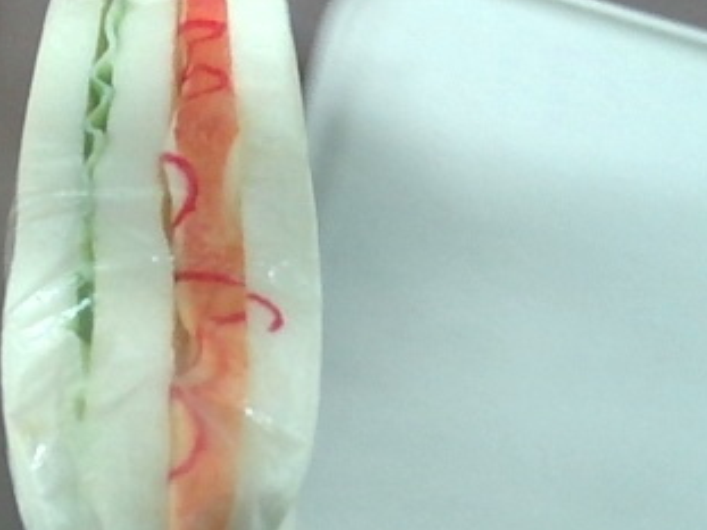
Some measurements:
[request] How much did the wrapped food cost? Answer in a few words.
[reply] Can't tell from the photo.
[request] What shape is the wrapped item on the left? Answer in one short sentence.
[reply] It is long with gently curved sides.
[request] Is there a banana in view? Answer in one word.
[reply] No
[request] Tell me the distance from the viewpoint to the sandwich at x=162, y=344.
[reply] That's 124 millimetres.
[request] How far are the sandwich at x=162, y=344 and the tray at x=635, y=344 from each other?
[reply] Roughly 272 millimetres in a straight line.
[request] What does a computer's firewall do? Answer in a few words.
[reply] Blocks unwanted network traffic.
